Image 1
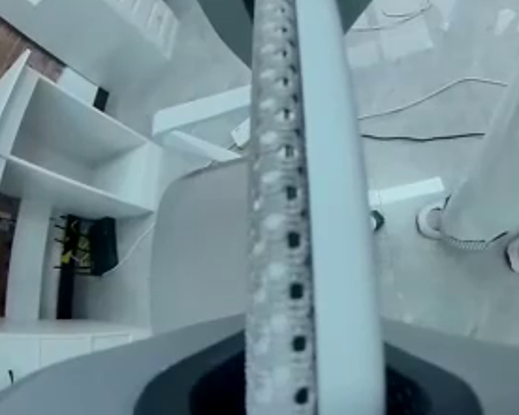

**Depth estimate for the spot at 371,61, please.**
Around 95.5 cm

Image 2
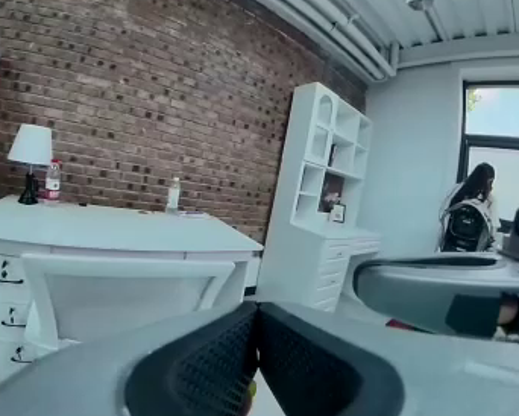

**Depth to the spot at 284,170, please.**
Around 187.5 cm

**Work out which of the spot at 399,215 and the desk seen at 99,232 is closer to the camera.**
The desk seen at 99,232

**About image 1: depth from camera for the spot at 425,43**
Around 86.2 cm

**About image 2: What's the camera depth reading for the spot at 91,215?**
Around 95.5 cm

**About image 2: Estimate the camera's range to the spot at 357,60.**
Around 208.6 cm

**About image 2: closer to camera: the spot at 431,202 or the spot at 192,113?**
The spot at 192,113

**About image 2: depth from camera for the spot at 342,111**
Around 197.4 cm

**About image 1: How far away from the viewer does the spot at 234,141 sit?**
Around 115.3 cm

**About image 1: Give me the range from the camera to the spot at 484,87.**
Around 73.5 cm

